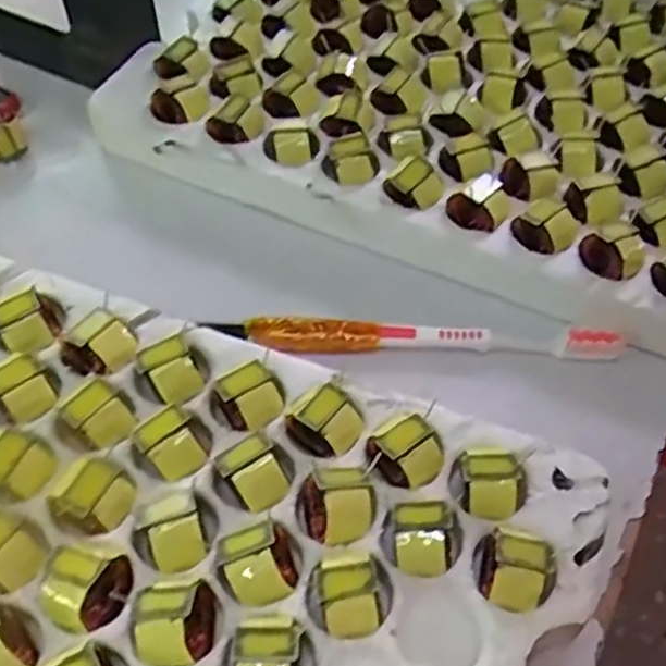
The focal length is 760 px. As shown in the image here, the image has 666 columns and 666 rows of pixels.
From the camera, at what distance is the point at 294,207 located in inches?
16.90

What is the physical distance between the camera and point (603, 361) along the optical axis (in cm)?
38.9

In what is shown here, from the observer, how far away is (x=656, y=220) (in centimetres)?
40.2

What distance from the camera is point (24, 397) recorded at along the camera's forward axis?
33.9 cm

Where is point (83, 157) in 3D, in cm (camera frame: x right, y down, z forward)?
(-15.1, -10.6, 47.7)

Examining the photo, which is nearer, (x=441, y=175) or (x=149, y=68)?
(x=441, y=175)

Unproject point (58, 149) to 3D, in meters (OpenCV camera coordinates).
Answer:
(-0.165, -0.111, 0.476)

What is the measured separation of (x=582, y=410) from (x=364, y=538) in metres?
0.142

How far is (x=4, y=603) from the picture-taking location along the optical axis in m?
0.292

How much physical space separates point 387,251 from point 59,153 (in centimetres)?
21.2

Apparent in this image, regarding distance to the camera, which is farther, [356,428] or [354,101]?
[354,101]

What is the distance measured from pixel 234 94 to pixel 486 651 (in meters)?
0.325

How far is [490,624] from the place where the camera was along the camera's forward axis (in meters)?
0.286

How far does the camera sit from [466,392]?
390mm

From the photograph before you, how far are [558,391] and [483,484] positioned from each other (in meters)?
0.098

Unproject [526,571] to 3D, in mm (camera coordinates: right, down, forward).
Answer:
(74, 92, 285)

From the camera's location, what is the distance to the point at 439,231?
0.406 metres

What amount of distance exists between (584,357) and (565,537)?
117 millimetres

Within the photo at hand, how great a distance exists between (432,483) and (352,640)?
73 millimetres

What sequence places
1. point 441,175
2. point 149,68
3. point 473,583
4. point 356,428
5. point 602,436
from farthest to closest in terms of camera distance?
point 149,68
point 441,175
point 602,436
point 356,428
point 473,583

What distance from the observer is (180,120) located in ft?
1.494

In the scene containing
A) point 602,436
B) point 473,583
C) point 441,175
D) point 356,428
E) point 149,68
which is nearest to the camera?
point 473,583
